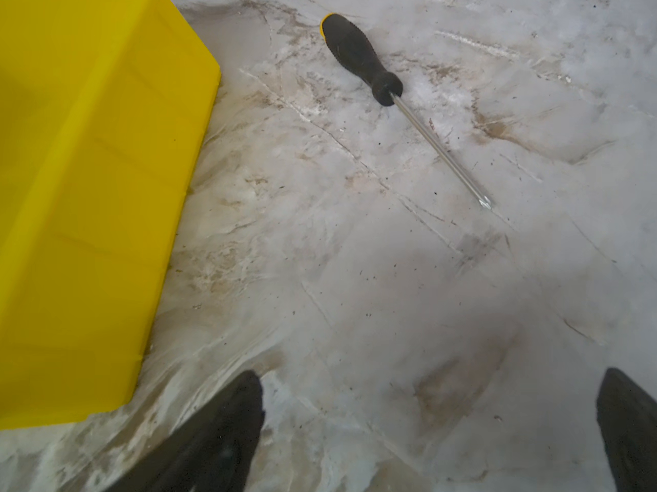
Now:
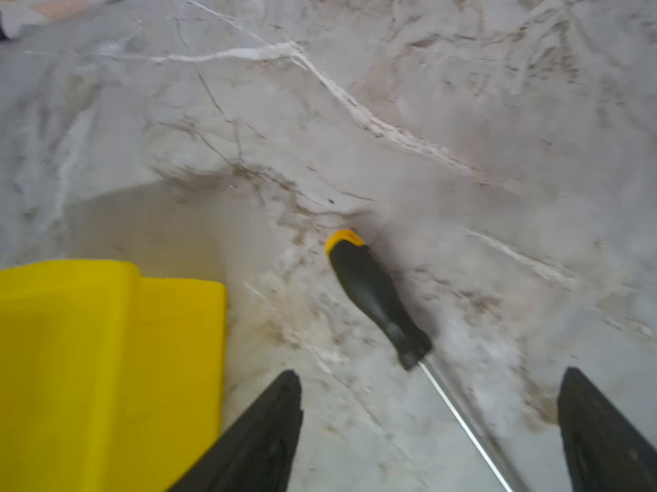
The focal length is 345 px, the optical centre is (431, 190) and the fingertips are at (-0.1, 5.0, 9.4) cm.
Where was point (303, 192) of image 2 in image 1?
[303, 14]
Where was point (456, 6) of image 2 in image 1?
out of view
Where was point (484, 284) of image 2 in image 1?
[446, 60]
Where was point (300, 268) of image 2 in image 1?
[292, 58]
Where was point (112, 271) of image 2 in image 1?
out of view
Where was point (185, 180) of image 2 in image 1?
[197, 10]
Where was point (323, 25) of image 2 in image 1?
out of view
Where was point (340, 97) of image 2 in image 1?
out of view
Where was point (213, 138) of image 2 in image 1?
out of view
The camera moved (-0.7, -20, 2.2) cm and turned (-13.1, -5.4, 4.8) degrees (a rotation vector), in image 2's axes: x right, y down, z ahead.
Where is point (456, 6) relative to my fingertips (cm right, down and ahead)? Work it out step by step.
Same point in image 1: out of view, so can't triangulate
Estimated depth ≈ 25.4 cm
Right of the camera ≈ 1.8 cm
Down from the camera ≈ -12.7 cm
From the fingertips = (right, down, depth) − fingertips = (1.8, -12.7, 25.4) − (-0.1, 5.0, 9.4) = (1.9, -17.7, 16.0) cm
Between the fingers? no
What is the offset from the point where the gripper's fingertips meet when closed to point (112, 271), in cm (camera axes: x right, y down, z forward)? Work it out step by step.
Same point in image 1: out of view, so can't triangulate
Estimated depth ≈ 17.2 cm
Right of the camera ≈ -15.9 cm
Down from the camera ≈ 3.8 cm
From the fingertips = (right, down, depth) − fingertips = (-15.9, 3.8, 17.2) − (-0.1, 5.0, 9.4) = (-15.8, -1.2, 7.8) cm
Between the fingers? no
